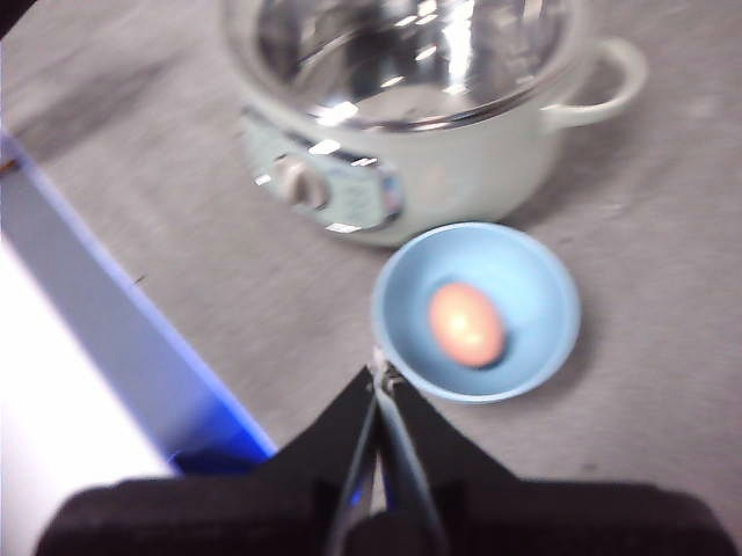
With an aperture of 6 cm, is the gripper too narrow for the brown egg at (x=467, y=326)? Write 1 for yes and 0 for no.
0
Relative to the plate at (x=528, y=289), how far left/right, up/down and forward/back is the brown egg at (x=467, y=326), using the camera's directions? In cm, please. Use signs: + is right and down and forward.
[-4.5, 2.3, -2.3]
